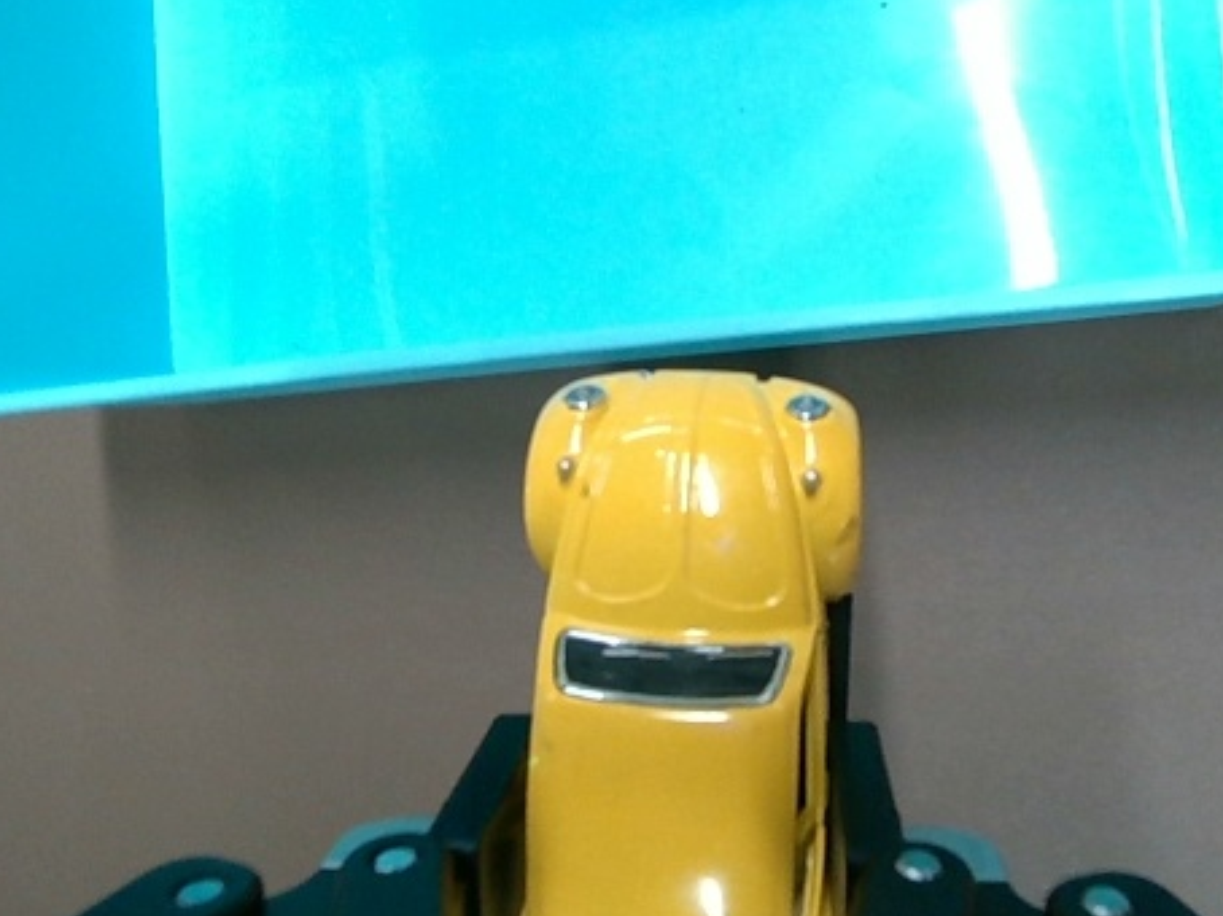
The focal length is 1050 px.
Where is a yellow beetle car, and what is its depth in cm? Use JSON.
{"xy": [690, 497], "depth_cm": 14.1}
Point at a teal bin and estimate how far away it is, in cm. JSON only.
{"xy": [324, 74], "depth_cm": 30.3}
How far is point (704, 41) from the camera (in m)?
0.280
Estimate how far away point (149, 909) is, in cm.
10.4
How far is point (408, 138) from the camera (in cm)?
29.7
